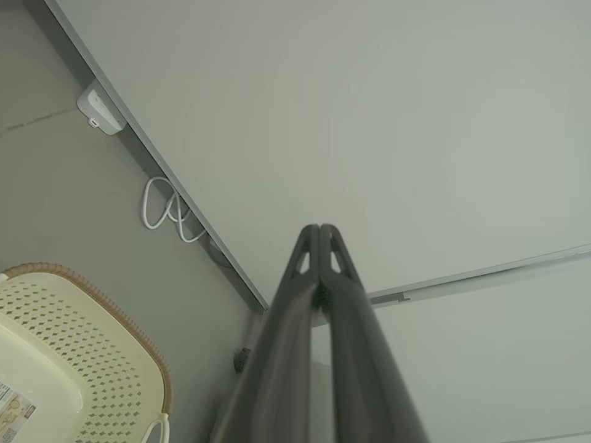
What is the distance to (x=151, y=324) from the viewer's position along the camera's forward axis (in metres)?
0.671

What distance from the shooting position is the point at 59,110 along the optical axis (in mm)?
606

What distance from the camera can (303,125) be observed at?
2.065 feet

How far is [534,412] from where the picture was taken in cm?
116.4

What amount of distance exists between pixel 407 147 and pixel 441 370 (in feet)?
2.979

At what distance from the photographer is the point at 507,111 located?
0.552 m

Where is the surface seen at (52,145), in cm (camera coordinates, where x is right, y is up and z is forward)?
(-44.4, 14.0, 57.9)

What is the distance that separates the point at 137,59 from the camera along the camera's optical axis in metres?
0.599

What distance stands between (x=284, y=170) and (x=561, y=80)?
591 mm

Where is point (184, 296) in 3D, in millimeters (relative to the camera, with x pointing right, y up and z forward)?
(-272, -184, 778)

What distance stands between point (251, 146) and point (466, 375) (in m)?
1.131

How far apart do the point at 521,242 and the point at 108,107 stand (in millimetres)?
1038

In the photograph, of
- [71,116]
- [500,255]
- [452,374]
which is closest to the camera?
[71,116]

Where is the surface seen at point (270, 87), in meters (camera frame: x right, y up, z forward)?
(-0.048, 0.267, 0.595)

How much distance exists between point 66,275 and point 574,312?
1.231 metres

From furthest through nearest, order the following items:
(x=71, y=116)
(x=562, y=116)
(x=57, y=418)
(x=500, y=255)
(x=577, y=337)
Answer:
(x=577, y=337) → (x=500, y=255) → (x=71, y=116) → (x=562, y=116) → (x=57, y=418)

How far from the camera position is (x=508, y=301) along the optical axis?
0.833 meters

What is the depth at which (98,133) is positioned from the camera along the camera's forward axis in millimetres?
677

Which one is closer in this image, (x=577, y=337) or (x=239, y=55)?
(x=239, y=55)

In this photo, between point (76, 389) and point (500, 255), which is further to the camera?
point (500, 255)

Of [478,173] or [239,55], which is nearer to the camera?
[239,55]

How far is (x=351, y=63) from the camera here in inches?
21.58

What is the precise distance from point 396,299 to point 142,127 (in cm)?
81.9
